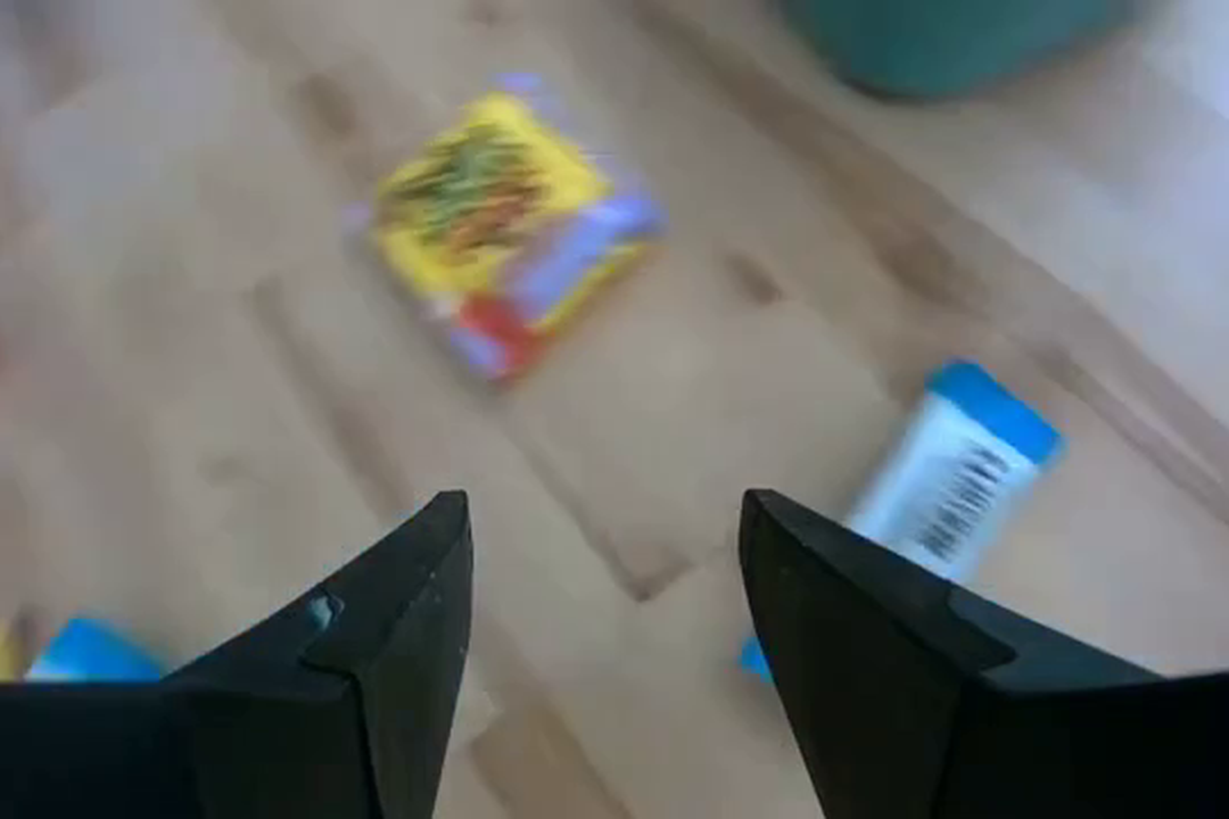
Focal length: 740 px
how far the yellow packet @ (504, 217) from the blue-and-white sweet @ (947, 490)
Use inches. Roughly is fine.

5 in

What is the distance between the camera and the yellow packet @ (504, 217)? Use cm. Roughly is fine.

22 cm

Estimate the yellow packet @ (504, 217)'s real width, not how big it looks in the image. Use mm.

68 mm

